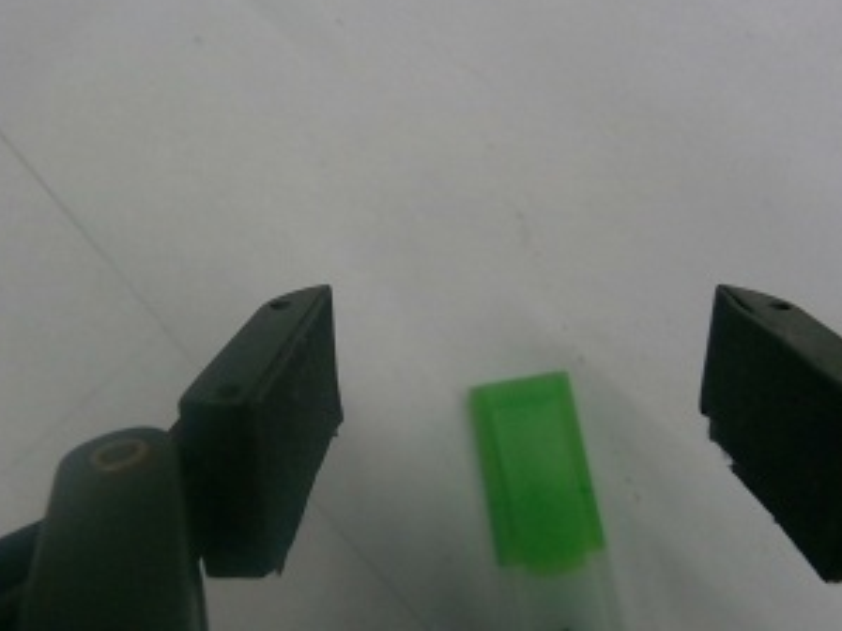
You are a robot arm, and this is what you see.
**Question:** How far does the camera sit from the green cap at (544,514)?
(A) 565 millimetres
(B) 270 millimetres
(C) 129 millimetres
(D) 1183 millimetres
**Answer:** C

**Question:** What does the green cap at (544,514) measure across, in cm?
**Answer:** 2.3 centimetres

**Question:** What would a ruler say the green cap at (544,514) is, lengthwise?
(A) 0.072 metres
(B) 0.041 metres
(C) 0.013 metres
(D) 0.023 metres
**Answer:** B

